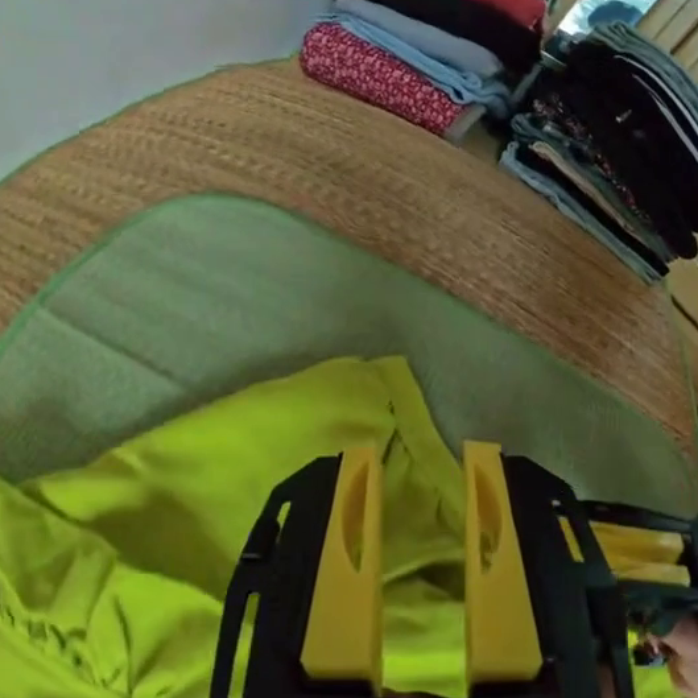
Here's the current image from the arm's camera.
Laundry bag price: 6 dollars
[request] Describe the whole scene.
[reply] A gripper with yellow and black jaws is held over a crumpled yellow-green garment lying on a green mat. Under the mat is a tan woven surface, with a pale wall at the upper left. Stacks of folded clothes in dark, blue, grey and red patterned fabric sit at the top right.
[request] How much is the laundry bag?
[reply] The laundry bag costs 6 dollars.
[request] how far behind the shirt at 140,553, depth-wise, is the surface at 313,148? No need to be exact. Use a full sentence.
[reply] Compared with the shirt at 140,553, the surface at 313,148 is farther from the lens by 29 cm.
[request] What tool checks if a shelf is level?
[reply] A spirit level.
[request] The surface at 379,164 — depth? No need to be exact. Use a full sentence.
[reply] The distance between the lens and the surface at 379,164 is 46 cm.
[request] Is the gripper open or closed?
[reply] It's open.
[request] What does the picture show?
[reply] A yellow and black gripper reaches over a bright yellow-green garment on a green mat, with piles of folded clothes behind it.
